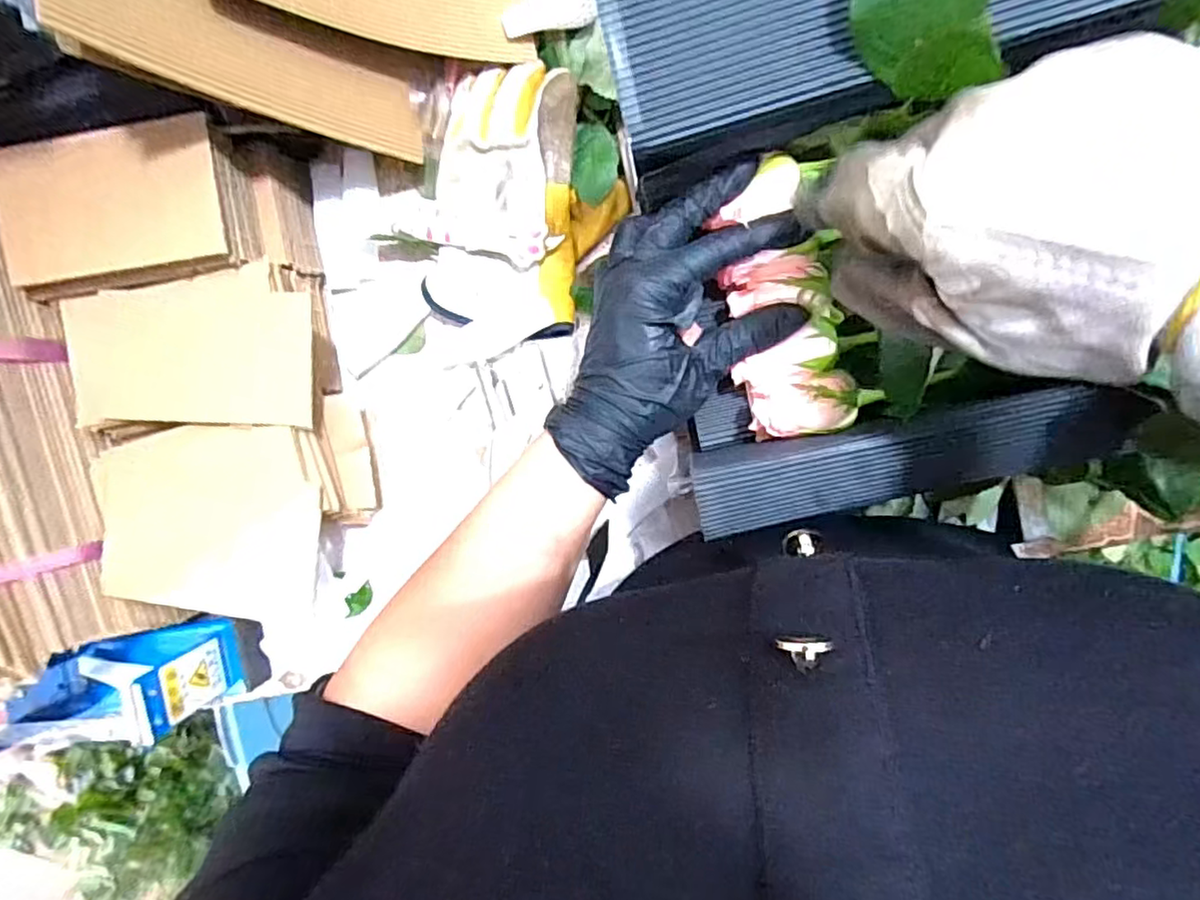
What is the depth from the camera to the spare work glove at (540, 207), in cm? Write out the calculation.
Edges: (534, 61), (498, 353)
Physical size across the view ≈ 20.8 cm
Size in pixels = sqrt((534 - 498)^2 + (353 - 61)^2) = 294 px
Focal length ≈ 640 px
Distance from the camera = focal length * physical size / size in pixels = 640 * 20.8 / 294 = 45.3 cm
